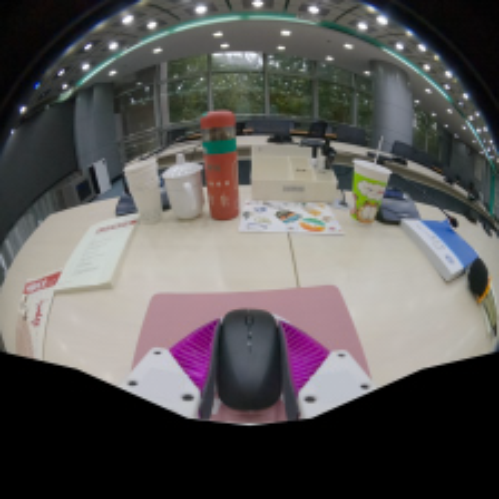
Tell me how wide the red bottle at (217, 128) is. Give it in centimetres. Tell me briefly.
Width-wise, the red bottle at (217, 128) comes in at 5.9 cm.
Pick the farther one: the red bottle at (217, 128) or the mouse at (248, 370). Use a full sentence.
Comparing how far the red bottle at (217, 128) and the mouse at (248, 370) are from the camera, the farther is the red bottle.
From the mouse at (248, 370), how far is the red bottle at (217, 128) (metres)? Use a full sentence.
As the crow flies, the mouse at (248, 370) to the red bottle at (217, 128) is 0.350 m.
